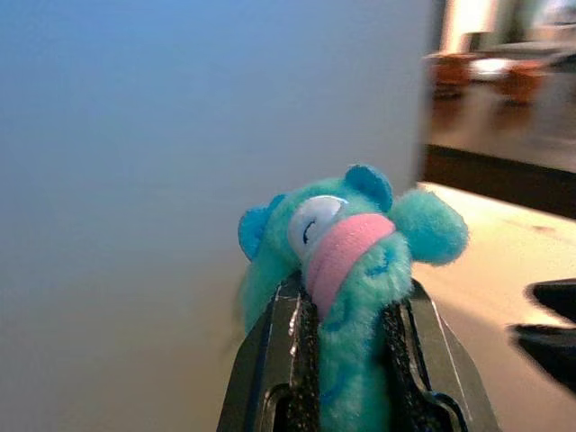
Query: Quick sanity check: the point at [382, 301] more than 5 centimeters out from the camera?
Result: yes
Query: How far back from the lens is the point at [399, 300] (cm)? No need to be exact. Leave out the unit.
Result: 8
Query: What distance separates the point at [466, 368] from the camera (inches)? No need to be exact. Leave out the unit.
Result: 3
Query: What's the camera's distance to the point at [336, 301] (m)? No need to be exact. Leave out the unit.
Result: 0.08
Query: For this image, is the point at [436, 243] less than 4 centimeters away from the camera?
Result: no
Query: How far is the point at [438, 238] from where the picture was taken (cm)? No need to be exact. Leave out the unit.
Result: 9
